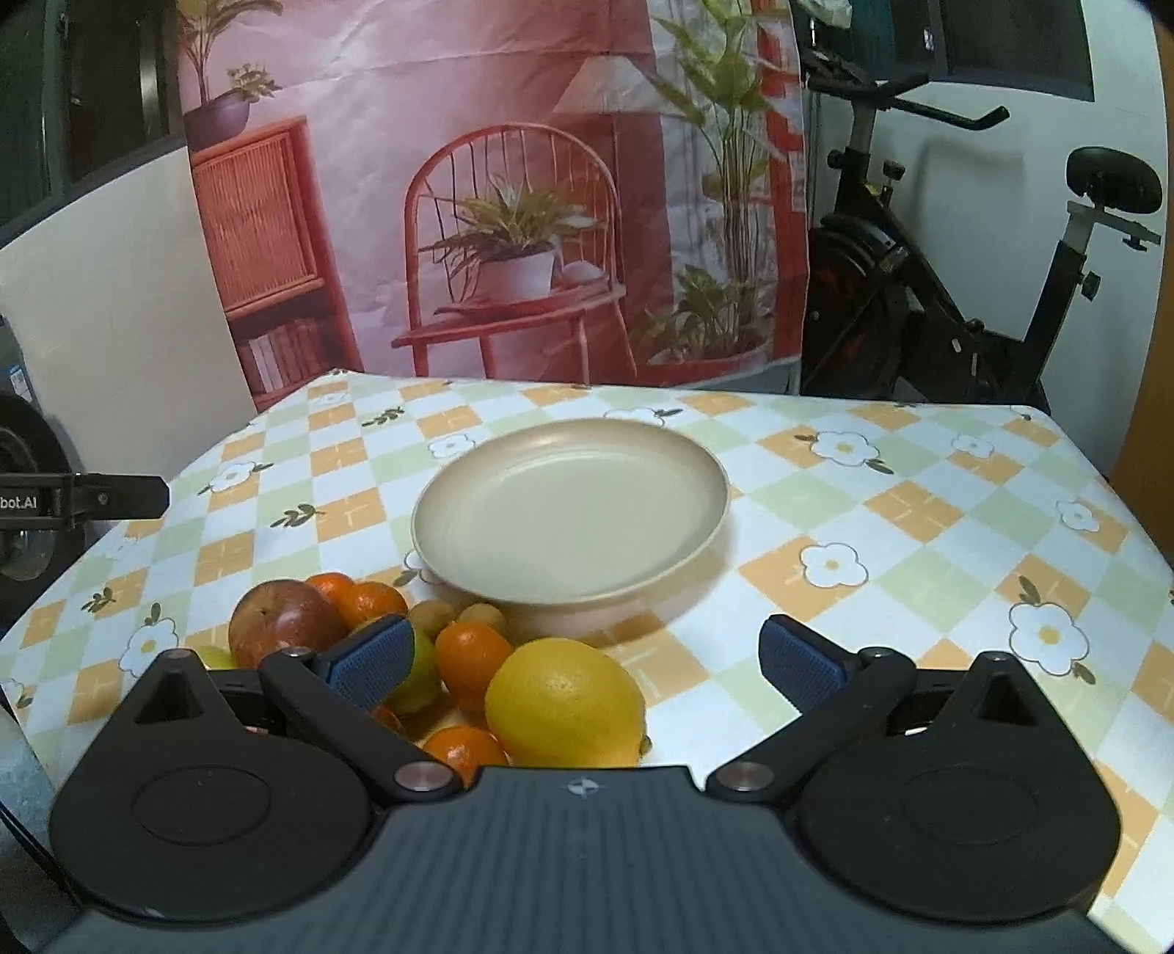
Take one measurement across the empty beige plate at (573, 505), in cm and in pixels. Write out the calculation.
Physical size ≈ 19.2 cm
Opposite edges: (413, 535), (728, 489)
Apparent size = √((728 - 413)² + (535 - 489)²) = 318 px
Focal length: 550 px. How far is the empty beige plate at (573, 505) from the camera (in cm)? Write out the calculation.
Depth = focal length · physical size / apparent size = 550 · 19.2 / 318 = 33.2 cm
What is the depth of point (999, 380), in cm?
85.9
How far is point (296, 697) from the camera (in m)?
0.071
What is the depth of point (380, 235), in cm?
80.3
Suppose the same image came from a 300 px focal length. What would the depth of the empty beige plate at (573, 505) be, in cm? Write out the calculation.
Depth = focal length · physical size / apparent size = 300 · 19.2 / 318 = 18.1 cm
